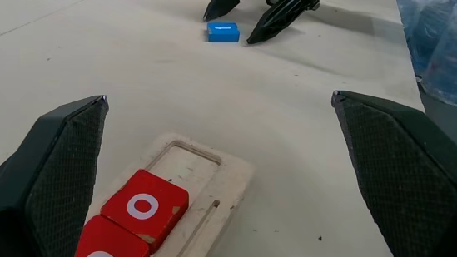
gripper aperture needed for the red block at <149, 205> (centimetres)? Use a full sentence. Answer: To grasp the red block at <149, 205>, the gripper must open about 3.1cm.
